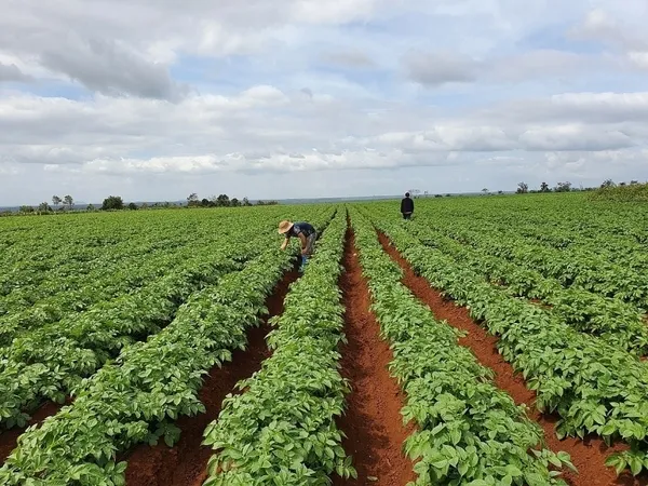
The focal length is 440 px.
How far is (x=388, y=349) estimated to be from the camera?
28.5ft

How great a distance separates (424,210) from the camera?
47.8 m

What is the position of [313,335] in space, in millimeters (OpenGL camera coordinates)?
(-177, -1597, -7684)

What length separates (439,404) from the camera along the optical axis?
15.2ft

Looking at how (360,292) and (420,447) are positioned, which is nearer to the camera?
(420,447)

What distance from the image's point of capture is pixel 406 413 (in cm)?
485

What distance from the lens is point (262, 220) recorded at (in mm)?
39938

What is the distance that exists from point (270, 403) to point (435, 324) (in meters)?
3.74

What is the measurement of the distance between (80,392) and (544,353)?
235 inches

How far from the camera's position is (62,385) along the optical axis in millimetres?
6414

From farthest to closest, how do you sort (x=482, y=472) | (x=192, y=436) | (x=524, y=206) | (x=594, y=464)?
(x=524, y=206) → (x=192, y=436) → (x=594, y=464) → (x=482, y=472)

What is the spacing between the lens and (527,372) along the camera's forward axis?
621 cm

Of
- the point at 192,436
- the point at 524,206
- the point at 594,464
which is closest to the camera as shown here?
the point at 594,464

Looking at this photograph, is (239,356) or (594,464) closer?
(594,464)

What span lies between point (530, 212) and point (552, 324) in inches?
1355

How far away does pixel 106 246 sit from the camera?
23266 millimetres

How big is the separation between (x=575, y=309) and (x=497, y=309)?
1504mm

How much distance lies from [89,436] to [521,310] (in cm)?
685

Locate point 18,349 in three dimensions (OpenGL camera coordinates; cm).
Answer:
(-462, -161, -673)

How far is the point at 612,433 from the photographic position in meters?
4.81

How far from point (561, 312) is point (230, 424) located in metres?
7.01

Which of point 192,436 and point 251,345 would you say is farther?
point 251,345

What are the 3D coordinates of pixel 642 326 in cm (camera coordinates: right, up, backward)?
(534, -140, -745)
